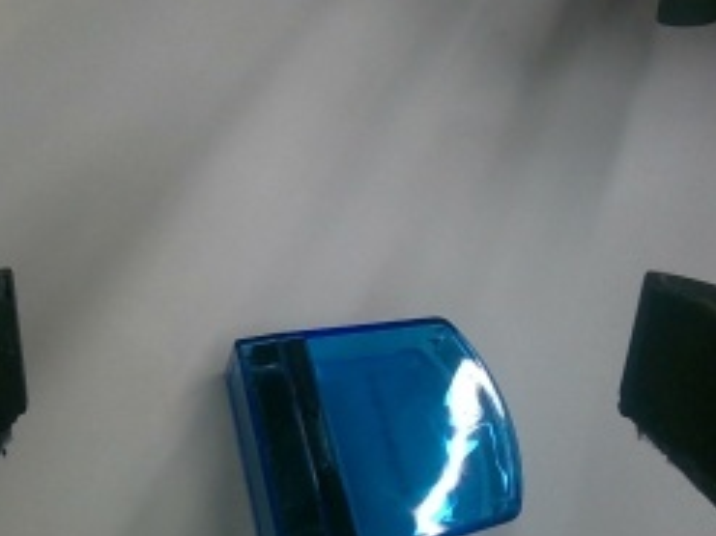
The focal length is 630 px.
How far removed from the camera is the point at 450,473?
138mm

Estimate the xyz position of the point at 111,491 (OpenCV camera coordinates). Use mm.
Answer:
(-55, 50, 134)

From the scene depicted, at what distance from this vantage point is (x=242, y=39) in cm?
21.5

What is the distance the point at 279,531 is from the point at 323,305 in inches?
2.58

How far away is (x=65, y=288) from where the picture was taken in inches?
6.02

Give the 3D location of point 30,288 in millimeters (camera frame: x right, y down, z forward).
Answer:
(-83, 5, 150)

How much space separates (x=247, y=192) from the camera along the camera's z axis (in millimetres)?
183

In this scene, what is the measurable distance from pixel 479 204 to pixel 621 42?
4.60 inches

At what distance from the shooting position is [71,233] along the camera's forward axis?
0.161 meters

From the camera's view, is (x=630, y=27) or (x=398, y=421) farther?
(x=630, y=27)

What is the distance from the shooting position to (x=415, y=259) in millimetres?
188

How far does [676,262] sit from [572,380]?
0.205 feet

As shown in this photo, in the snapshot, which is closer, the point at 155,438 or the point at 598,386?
the point at 155,438

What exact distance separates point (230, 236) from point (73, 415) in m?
0.063

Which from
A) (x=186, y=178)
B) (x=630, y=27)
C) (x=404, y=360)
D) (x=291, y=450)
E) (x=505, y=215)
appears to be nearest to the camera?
(x=291, y=450)

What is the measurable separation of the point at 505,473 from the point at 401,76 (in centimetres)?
14.1

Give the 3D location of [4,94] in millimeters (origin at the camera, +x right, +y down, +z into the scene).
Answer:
(-108, -53, 177)

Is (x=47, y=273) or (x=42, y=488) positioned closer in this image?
(x=42, y=488)

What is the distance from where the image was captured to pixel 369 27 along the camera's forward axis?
0.770 feet

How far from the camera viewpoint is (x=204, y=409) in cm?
14.9

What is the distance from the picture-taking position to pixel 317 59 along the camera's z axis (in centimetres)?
21.9

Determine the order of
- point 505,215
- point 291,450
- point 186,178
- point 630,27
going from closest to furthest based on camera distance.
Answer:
1. point 291,450
2. point 186,178
3. point 505,215
4. point 630,27
